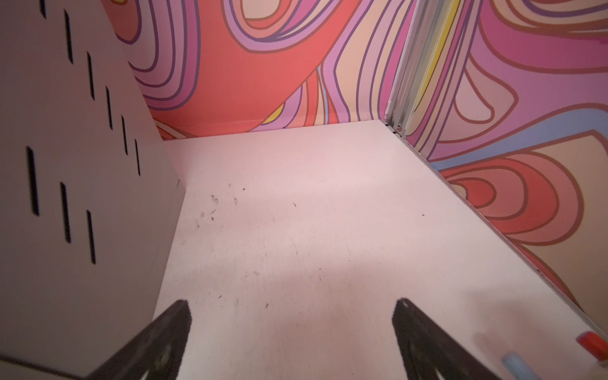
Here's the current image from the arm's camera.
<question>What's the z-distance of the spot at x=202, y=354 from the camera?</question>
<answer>Approx. 15.6 centimeters</answer>
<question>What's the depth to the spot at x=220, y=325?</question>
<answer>Approx. 16.9 centimeters</answer>
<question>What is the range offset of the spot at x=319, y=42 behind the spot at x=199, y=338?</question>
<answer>Approx. 19.3 centimeters</answer>
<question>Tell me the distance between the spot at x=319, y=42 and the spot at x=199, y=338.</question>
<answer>Approx. 40.5 centimeters</answer>
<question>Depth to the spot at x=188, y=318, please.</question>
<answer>Approx. 9.2 centimeters</answer>
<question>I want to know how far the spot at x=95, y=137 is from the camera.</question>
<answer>Approx. 13.8 centimeters</answer>
